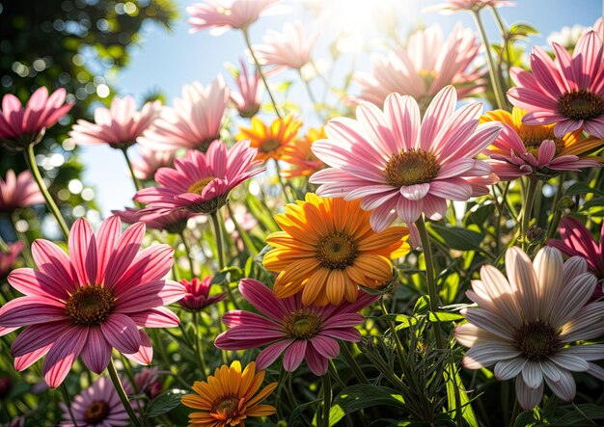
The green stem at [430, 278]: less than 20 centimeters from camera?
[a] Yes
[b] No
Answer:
[b] No
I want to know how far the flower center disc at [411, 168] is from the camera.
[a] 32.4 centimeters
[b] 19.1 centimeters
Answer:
[a] 32.4 centimeters
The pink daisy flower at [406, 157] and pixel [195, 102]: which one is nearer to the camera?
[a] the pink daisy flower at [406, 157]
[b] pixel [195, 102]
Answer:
[a] the pink daisy flower at [406, 157]
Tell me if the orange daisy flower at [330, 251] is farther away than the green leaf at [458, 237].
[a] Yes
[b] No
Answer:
[b] No
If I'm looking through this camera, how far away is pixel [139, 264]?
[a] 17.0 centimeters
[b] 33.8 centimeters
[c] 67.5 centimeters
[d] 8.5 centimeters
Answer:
[b] 33.8 centimeters
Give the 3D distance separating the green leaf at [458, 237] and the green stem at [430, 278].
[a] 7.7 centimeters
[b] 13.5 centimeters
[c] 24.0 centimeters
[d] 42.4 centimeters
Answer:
[a] 7.7 centimeters
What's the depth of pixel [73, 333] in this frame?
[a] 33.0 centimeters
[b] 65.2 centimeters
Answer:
[a] 33.0 centimeters
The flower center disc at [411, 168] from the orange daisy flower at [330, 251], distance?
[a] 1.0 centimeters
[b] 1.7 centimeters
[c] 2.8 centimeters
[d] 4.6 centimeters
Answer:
[d] 4.6 centimeters
